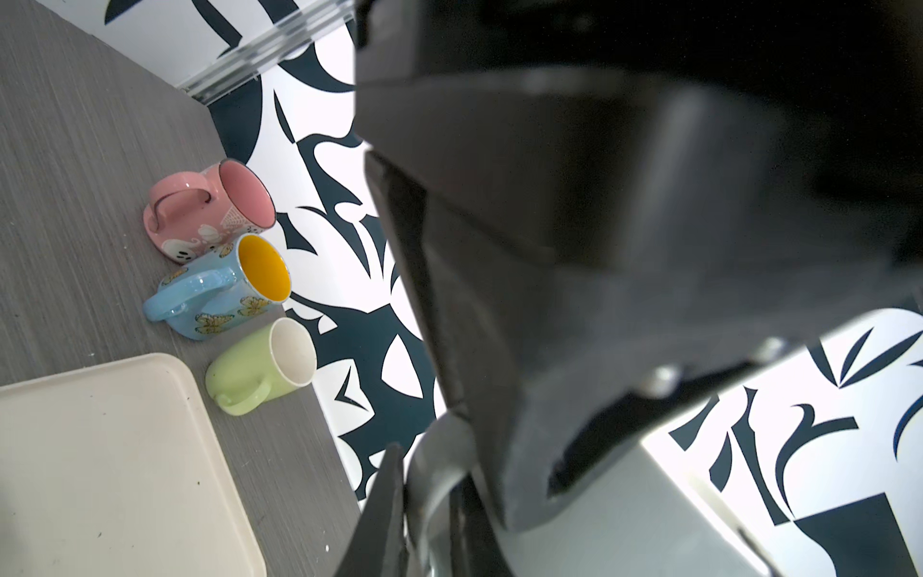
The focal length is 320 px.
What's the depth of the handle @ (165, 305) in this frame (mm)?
About 309 mm from the camera.
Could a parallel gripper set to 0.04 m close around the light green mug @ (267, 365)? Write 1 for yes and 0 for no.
0
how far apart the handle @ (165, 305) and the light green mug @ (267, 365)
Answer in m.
I'd say 0.108 m.
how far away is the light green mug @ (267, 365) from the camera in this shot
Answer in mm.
I'd say 356 mm.
